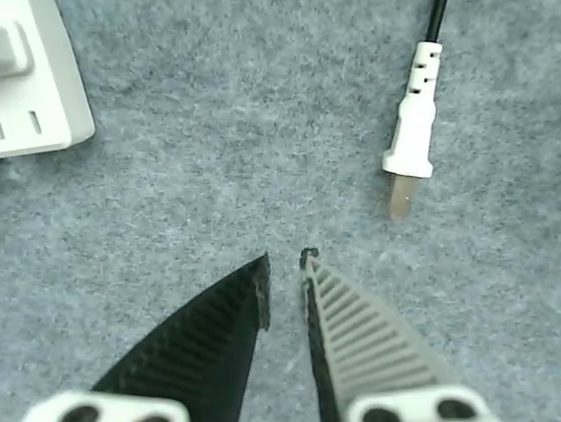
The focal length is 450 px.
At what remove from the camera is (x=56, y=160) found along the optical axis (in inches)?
6.35

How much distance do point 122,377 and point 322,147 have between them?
0.096 metres

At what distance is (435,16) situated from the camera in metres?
0.130

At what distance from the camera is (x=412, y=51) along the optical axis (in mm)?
138

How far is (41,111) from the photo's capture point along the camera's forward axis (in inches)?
5.24

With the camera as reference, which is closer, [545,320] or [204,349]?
[204,349]

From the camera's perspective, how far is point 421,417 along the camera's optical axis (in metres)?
0.072

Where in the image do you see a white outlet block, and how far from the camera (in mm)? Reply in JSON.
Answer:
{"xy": [18, 74], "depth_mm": 128}

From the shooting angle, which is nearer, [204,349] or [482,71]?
[204,349]

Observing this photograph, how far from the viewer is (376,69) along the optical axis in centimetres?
14.1

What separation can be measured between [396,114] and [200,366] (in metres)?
0.099

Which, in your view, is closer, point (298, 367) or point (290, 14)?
point (290, 14)

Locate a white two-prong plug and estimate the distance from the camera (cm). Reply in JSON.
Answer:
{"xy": [409, 134], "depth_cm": 13.2}

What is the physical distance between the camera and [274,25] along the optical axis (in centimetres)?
13.8

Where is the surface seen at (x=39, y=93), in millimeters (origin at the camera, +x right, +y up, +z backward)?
(-69, 34, -131)

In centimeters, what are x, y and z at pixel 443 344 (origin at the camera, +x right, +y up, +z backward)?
(6.6, -5.4, -18.4)

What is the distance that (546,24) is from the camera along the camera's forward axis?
0.436 ft

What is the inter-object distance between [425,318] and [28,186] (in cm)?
15.8

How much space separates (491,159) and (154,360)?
0.123m
